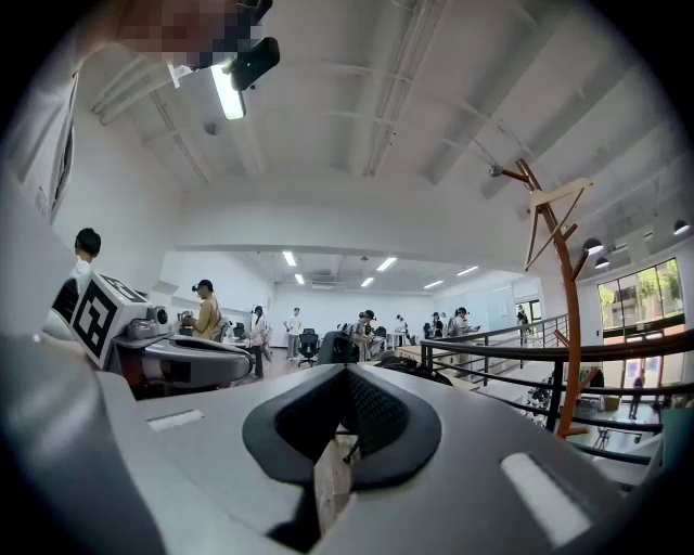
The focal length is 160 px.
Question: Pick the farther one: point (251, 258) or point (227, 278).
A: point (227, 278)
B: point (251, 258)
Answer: B

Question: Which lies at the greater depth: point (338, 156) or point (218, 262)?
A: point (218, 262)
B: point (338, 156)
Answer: A

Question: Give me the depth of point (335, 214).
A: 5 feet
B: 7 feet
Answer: B

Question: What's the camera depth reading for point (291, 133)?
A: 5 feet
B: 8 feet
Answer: A

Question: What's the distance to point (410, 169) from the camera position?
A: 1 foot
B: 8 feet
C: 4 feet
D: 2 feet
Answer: B

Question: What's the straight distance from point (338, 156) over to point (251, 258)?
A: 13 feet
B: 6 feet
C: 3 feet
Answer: A

